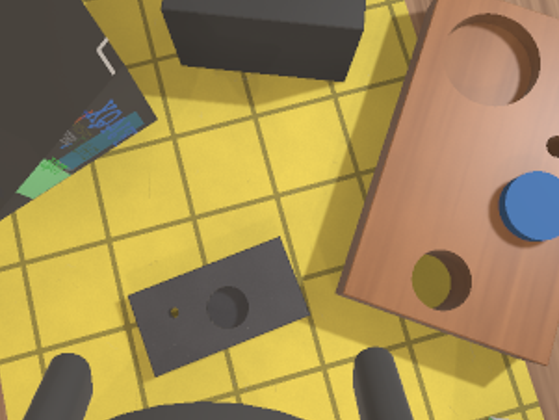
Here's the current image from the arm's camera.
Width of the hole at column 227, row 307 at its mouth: 18 mm
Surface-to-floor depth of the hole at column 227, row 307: 7 mm
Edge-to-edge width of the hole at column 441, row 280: 24 mm
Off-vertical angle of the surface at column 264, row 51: 0 degrees
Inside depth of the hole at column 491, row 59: 10 mm
